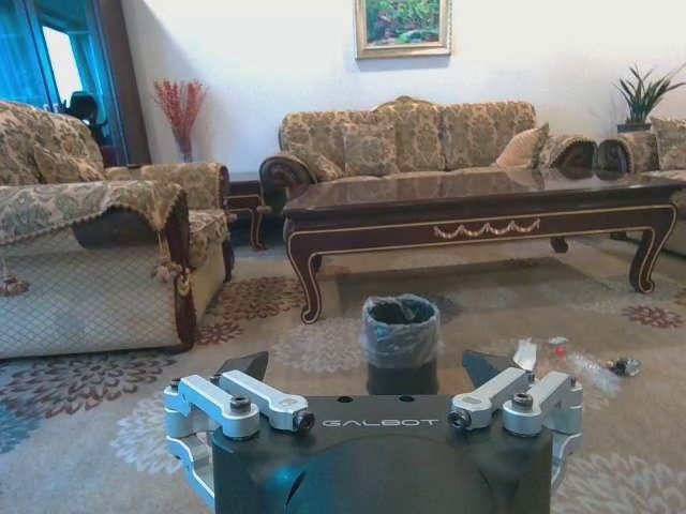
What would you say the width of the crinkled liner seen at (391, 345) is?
approximately 0.7 feet
